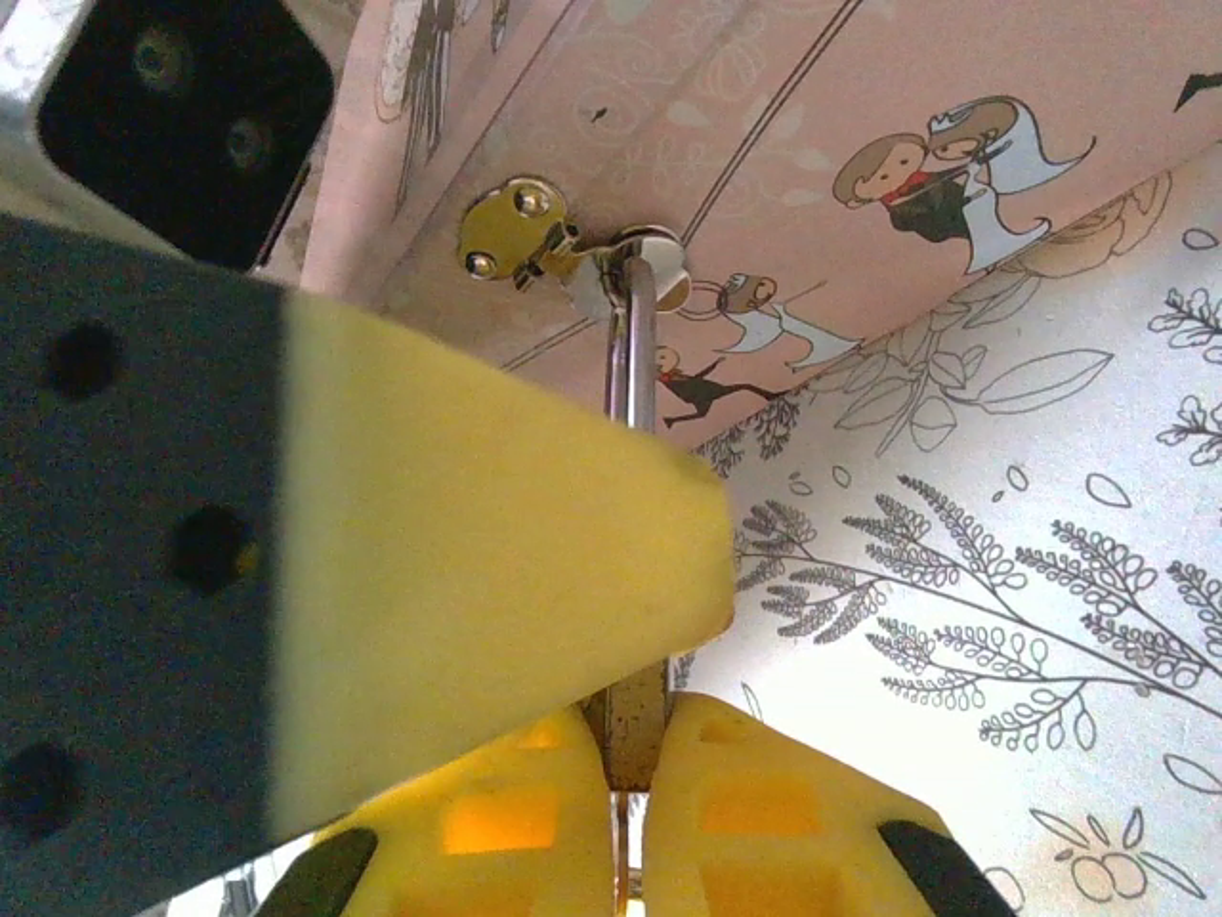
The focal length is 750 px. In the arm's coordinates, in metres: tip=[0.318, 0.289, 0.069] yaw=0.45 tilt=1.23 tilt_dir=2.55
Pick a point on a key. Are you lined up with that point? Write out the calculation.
Key: at (629, 746)
Where the gripper would land if lowered straight down: (898, 766)
Error right in the image ≈ 0.013 m (as if seen from straight overhead; perspective puts the point's pixel left of the landing spot)
Error up in the image ≈ -0.003 m
Image right, in the arm's axes = (cos(yaw), sin(yaw)) = (cos(0.45), sin(0.45)) = (0.900, 0.435)
Image up, in the arm's axes = (-sin(yaw), cos(yaw)) = (-0.435, 0.900)
Move = error right × image right + error up × image up = 0.013 × (0.900, 0.435) + (-0.003) × (-0.435, 0.900) = (0.013, 0.003) m
New position = tip + move = (0.318, 0.289) + (0.013, 0.003) = (0.331, 0.292) m
Distance to move = √(0.013² + 0.003²) = 0.013 m
Lined up (within 0.02 m)? 0.013 < 0.02, so yes
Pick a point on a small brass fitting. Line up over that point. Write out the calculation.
Small brass fitting: at (512, 226)
Where the gripper would land if lowered straight down: (898, 766)
Error right in the image ≈ 0.006 m (as if seen from straight overhead; perspective puts the point's pixel left of the landing spot)
Error up in the image ≈ 0.070 m
Image right, in the arm's axes = (cos(yaw), sin(yaw)) = (cos(0.45), sin(0.45)) = (0.900, 0.435)
Image up, in the arm's axes = (-sin(yaw), cos(yaw)) = (-0.435, 0.900)
Move = error right × image right + error up × image up = 0.006 × (0.900, 0.435) + 0.070 × (-0.435, 0.900) = (-0.025, 0.066) m
New position = tip + move = (0.318, 0.289) + (-0.025, 0.066) = (0.293, 0.355) m
Distance to move = √((-0.025)² + 0.066²) = 0.071 m
Lined up before the move (within 0.02 m)? 0.071 ≥ 0.02, so no
